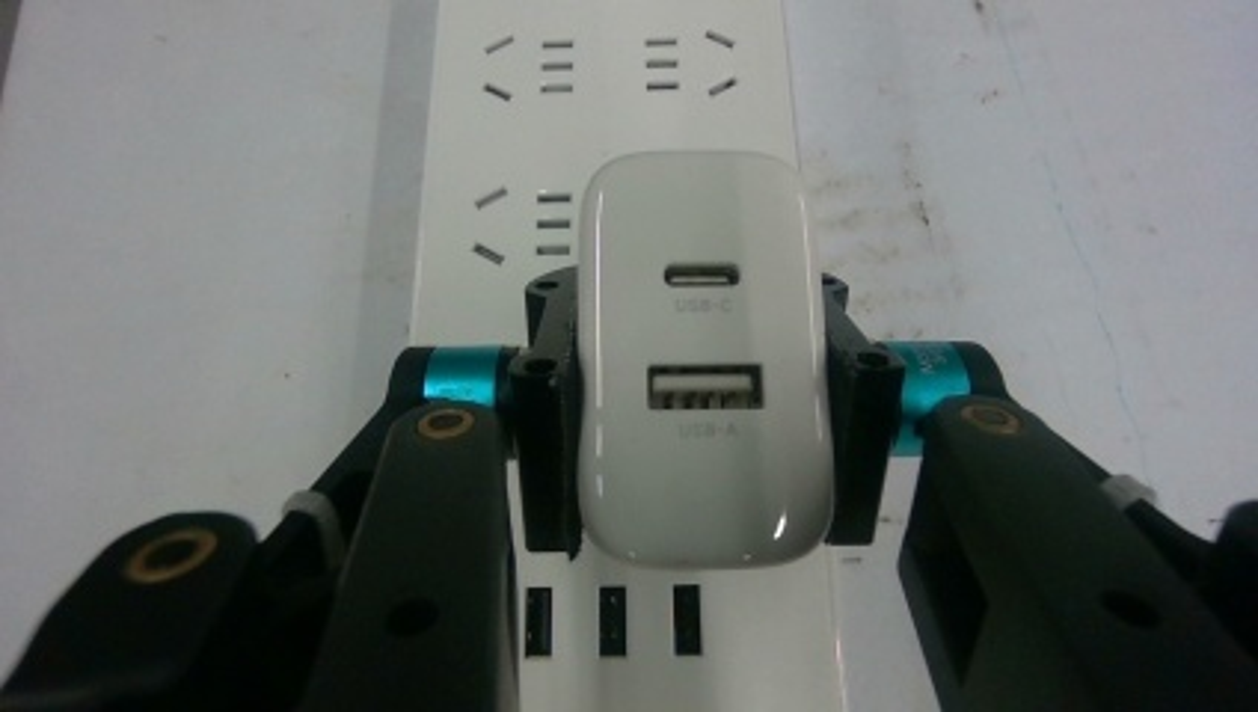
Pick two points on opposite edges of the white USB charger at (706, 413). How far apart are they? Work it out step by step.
Actual size ≈ 6.2 cm
Edge pixels: (706, 152), (706, 568)
Apparent size = 568 − 152 = 416 px
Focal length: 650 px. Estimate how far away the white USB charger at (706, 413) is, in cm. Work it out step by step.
Distance = focal length × actual size / apparent size = 650 × 6.2 / 416 = 9.7 cm
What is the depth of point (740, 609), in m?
0.121
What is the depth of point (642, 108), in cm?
15.1
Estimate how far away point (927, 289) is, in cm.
17.0
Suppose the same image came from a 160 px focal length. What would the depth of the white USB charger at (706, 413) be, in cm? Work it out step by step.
Distance = focal length × actual size / apparent size = 160 × 6.2 / 416 = 2.4 cm
